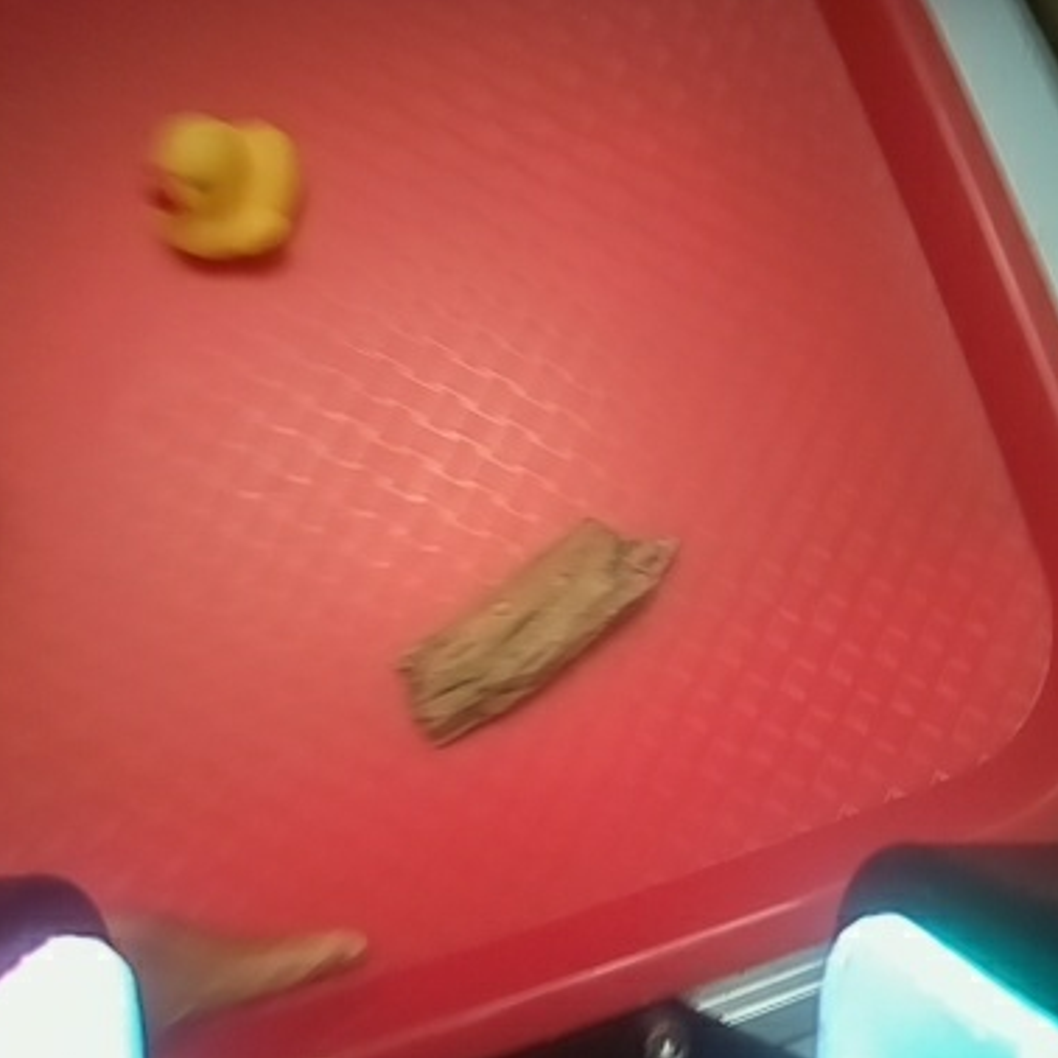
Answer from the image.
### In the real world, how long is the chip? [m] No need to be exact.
0.07 m

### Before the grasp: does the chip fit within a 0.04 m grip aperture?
yep

